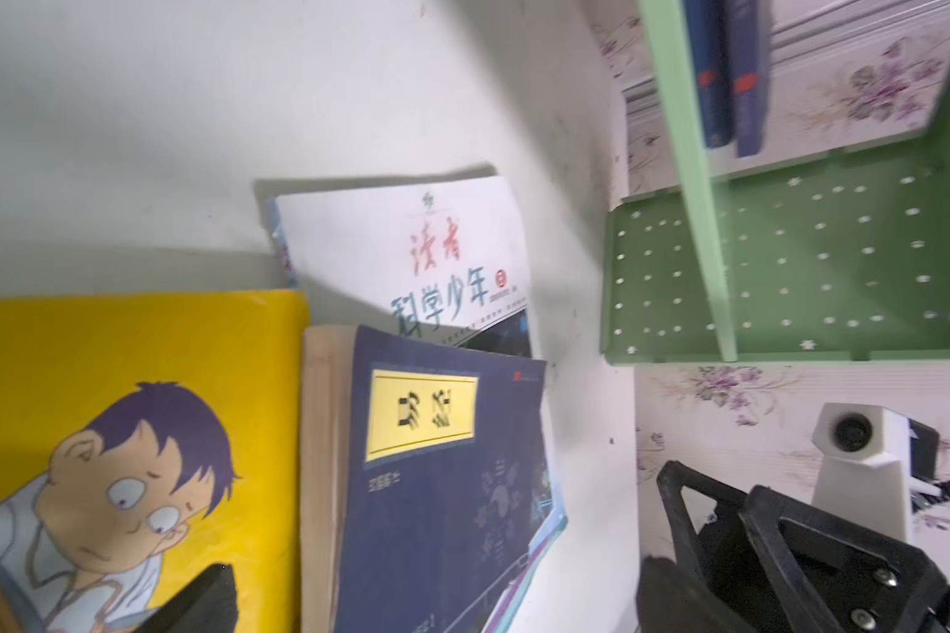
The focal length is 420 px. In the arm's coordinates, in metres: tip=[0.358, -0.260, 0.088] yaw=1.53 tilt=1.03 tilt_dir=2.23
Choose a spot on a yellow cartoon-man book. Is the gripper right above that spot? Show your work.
Yellow cartoon-man book: at (76, 434)
Where the gripper would land: (277, 532)
Offset right in the picture ≈ -0.052 m
Offset up in the picture ≈ 0.032 m
Picture right, in the arm's axes = (cos(yaw), sin(yaw)) = (cos(1.53), sin(1.53)) = (0.041, 0.999)
Picture up, in the arm's axes = (-sin(yaw), cos(yaw)) = (-0.999, 0.041)
Move = offset right · picture right + offset up · picture up = -0.052 · (0.041, 0.999) + 0.032 · (-0.999, 0.041) = (-0.034, -0.051) m
New position = tip + move = (0.358, -0.260) + (-0.034, -0.051) = (0.324, -0.311) m
Length of the move = √((-0.034)² + (-0.051)²) = 0.061 m
Lined up (within 0.02 m)? 0.061 ≥ 0.02, so no
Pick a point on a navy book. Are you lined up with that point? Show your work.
Navy book: at (753, 94)
Where the gripper would land: (277, 532)
Offset right in the picture ≈ 0.092 m
Offset up in the picture ≈ 0.136 m
Picture right, in the arm's axes = (cos(yaw), sin(yaw)) = (cos(1.53), sin(1.53)) = (0.041, 0.999)
Picture up, in the arm's axes = (-sin(yaw), cos(yaw)) = (-0.999, 0.041)
Move = offset right · picture right + offset up · picture up = 0.092 · (0.041, 0.999) + 0.136 · (-0.999, 0.041) = (-0.132, 0.097) m
New position = tip + move = (0.358, -0.260) + (-0.132, 0.097) = (0.226, -0.163) m
Length of the move = √((-0.132)² + 0.097²) = 0.164 m
Lined up (within 0.02 m)? 0.164 ≥ 0.02, so no
